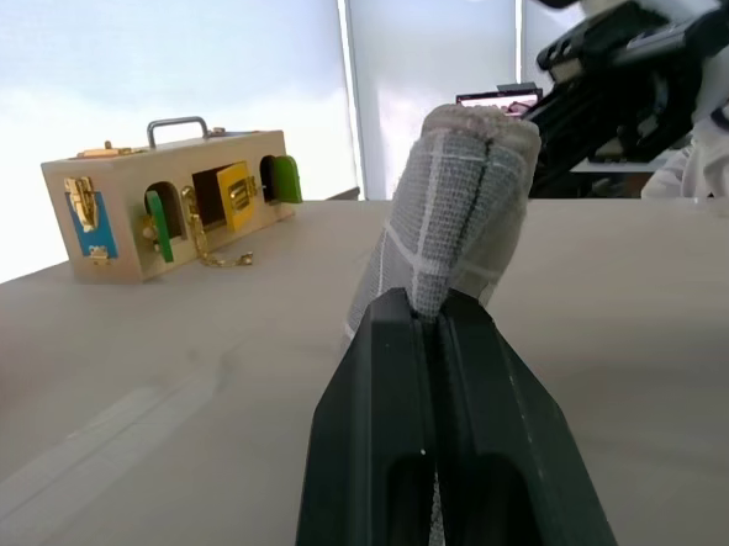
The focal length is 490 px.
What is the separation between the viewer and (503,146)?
0.274 feet

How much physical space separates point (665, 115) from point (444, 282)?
16.6cm

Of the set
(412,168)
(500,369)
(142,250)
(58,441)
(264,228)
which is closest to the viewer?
(500,369)

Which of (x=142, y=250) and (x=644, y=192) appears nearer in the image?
(x=142, y=250)

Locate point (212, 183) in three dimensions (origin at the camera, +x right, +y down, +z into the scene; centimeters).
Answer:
(-17.0, -10.1, 54.6)

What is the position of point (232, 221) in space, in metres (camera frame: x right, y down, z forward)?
(-0.152, -0.060, 0.562)

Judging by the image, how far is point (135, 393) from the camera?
0.31 m

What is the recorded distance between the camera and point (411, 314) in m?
0.08

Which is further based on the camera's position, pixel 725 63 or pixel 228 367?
pixel 228 367

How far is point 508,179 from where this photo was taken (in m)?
0.08

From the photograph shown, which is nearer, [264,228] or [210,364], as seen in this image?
[210,364]

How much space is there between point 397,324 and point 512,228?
0.03 m

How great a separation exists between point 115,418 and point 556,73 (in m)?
0.30

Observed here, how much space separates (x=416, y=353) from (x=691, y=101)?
0.18 m

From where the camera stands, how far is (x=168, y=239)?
0.49 m

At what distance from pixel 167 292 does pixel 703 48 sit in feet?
1.52

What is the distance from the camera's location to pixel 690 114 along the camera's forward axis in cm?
18.8

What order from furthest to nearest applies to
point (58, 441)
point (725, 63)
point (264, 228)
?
point (264, 228) → point (58, 441) → point (725, 63)

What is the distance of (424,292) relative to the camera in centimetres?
8.3

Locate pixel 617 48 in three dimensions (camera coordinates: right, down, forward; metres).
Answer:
(0.100, -0.089, 0.188)

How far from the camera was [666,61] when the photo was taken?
7.00 inches

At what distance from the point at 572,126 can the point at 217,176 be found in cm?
41.6

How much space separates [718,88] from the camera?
0.609 ft
